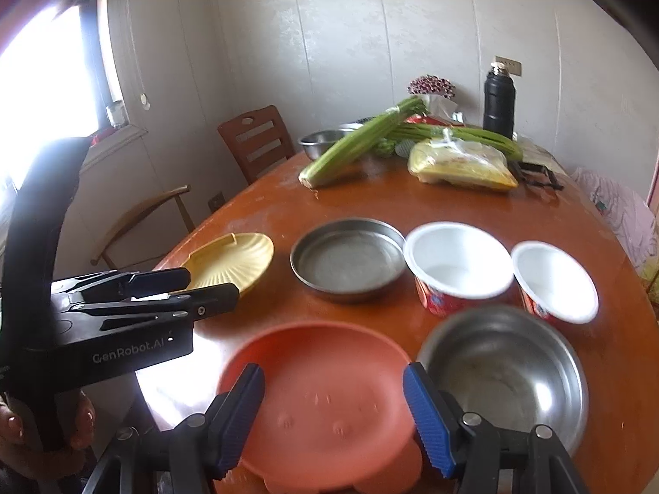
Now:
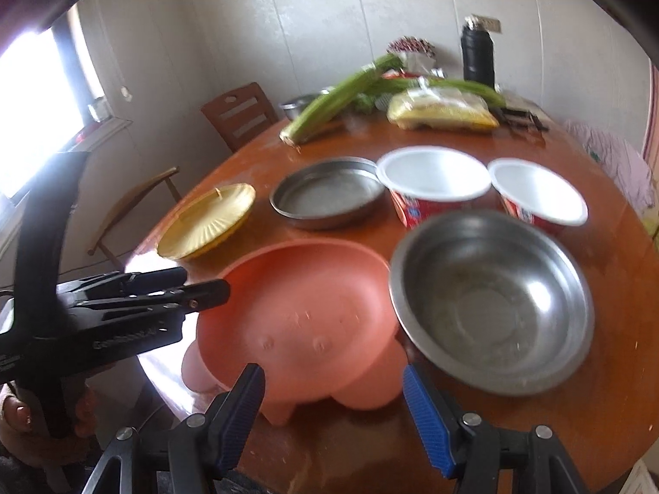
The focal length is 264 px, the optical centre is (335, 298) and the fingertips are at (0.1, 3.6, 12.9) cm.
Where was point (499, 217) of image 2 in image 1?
[517, 313]
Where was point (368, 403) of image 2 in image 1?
[385, 492]
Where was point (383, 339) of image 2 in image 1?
[400, 436]
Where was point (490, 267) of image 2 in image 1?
[501, 359]
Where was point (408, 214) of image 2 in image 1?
[430, 299]
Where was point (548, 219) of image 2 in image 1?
[561, 317]
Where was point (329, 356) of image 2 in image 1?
[348, 442]
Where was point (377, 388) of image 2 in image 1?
[395, 480]
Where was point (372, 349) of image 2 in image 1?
[390, 444]
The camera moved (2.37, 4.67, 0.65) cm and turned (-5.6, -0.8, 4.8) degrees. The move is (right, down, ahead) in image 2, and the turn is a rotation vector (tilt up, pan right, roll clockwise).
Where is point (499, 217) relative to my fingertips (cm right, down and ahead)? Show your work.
Match in image 1: (517, 313)
Lens distortion: too large to triangulate
Depth ≈ 17.0 cm
Right of the camera ≈ 12.7 cm
Down from the camera ≈ -6.3 cm
Offset = (right, down, depth) - fingertips = (12.7, -6.3, 17.0) - (0.1, 3.6, 12.9) = (12.6, -9.9, 4.1) cm
Would closing now pinch that exact spot? no
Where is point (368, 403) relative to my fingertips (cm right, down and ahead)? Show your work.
Match in image 1: (385, 492)
Lens distortion: too large to triangulate
Depth ≈ 13.0 cm
Right of the camera ≈ 1.7 cm
Down from the camera ≈ 5.5 cm
Offset = (right, down, depth) - fingertips = (1.7, 5.5, 13.0) - (0.1, 3.6, 12.9) = (1.6, 1.9, 0.1) cm
Would closing now pinch that exact spot? maybe
